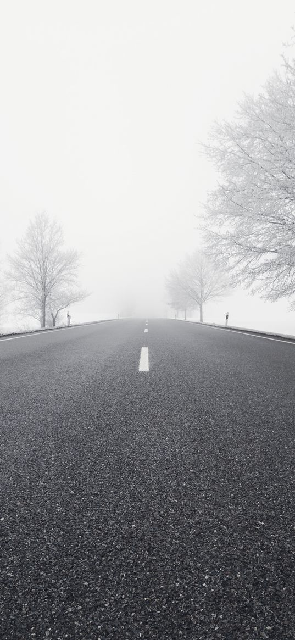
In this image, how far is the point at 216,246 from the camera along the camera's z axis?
35.7ft

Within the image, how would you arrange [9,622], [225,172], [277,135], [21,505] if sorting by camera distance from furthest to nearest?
[225,172] → [277,135] → [21,505] → [9,622]

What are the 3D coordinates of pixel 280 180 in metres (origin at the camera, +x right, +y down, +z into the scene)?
(4.27, -4.48, 8.72)

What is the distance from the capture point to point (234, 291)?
3172cm

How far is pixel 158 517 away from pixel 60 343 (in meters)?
6.35

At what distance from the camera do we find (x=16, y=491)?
143 cm

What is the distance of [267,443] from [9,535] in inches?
64.7

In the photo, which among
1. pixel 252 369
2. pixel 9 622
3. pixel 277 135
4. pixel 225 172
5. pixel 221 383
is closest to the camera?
pixel 9 622

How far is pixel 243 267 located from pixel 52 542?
10741 millimetres

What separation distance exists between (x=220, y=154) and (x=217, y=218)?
2217 millimetres

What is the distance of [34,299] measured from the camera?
21391 mm

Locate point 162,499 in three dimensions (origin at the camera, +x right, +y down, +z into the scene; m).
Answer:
(0.08, 0.90, 1.36)

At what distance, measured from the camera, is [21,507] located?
1307 mm

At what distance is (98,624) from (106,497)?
56cm

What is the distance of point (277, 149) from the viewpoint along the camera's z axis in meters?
8.37

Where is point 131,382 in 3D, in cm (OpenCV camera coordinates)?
(-21, 80, 346)

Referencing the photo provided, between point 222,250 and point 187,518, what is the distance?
10602mm

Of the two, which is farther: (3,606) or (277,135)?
(277,135)

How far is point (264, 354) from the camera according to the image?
18.4 ft

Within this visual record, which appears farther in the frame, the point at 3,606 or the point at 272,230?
the point at 272,230

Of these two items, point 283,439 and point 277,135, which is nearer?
point 283,439

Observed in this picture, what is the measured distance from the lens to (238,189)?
9.64m

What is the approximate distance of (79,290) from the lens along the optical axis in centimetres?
2375
